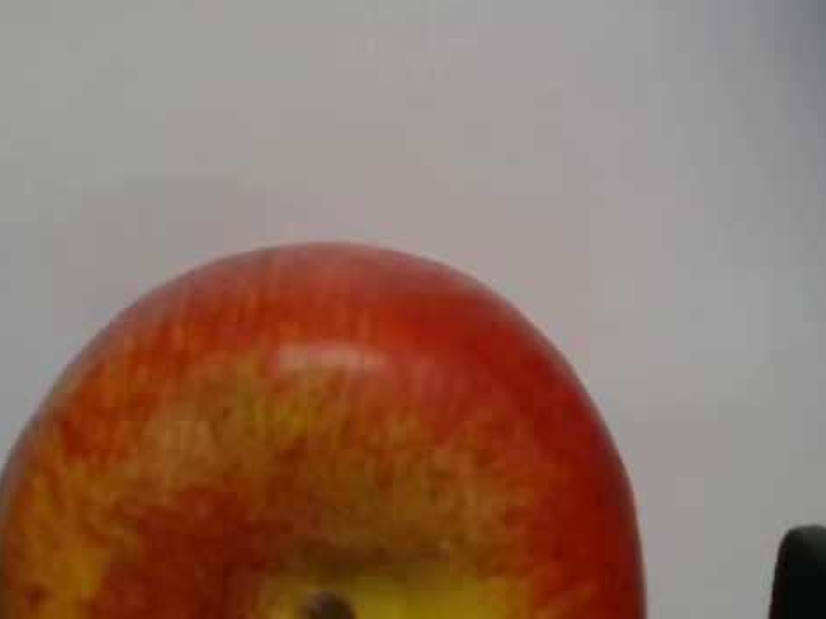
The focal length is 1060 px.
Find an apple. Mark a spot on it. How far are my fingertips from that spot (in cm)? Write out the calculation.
Where the fingertips would meet: at (372, 560), depth ≈ 12.0 cm
Apple: at (310, 455), depth ≈ 10.8 cm
Forward = object depth - fingertip depth = 10.8 - 12.0 = -1.2 cm
Right of the fingertips ≈ -0.7 cm
Down from the fingertips ≈ -1.4 cm
Straight-line distance = sqrt(forward^2 + right^2 + down^2) = sqrt((-1.2)^2 + (-0.7)^2 + (-1.4)^2) = 2.0 cm
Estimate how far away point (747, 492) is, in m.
0.180
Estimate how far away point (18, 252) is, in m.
0.170
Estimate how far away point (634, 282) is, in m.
0.175
